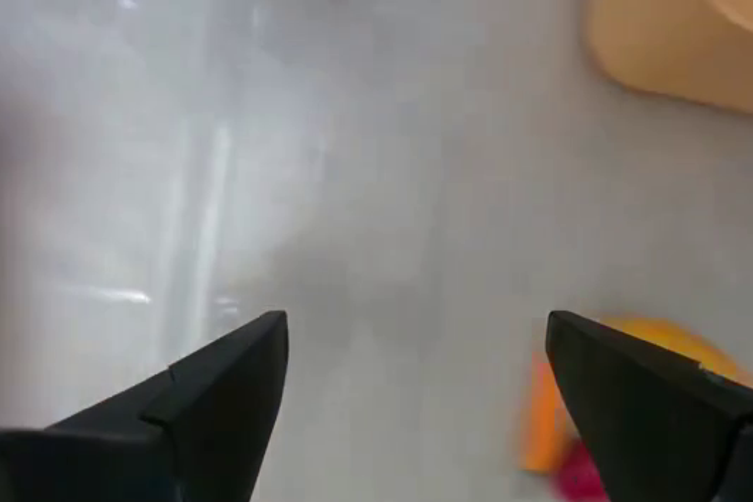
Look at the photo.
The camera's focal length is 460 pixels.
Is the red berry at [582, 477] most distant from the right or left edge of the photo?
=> left
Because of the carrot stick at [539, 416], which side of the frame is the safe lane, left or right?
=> left
